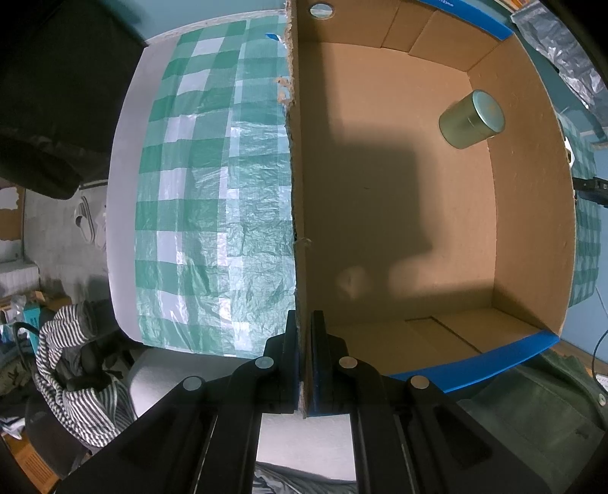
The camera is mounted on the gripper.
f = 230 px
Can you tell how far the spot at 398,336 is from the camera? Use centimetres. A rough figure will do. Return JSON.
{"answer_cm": 17}
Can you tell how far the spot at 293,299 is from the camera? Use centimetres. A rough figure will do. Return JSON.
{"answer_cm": 20}
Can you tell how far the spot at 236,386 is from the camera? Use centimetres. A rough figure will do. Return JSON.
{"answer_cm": 7}
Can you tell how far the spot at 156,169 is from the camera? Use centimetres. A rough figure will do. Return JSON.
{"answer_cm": 19}
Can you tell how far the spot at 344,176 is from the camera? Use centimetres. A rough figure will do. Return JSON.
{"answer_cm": 19}
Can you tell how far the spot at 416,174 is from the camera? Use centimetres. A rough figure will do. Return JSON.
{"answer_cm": 19}
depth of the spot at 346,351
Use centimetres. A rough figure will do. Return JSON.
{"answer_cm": 9}
